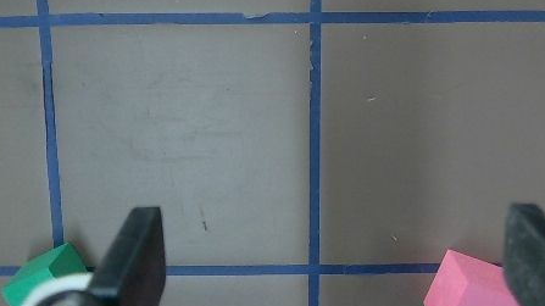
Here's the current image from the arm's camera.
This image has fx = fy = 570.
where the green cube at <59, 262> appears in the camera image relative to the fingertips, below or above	Below
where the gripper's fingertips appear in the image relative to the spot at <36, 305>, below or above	Above
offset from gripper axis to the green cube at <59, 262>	Left: 224 mm, down: 191 mm
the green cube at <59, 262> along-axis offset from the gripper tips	305 mm
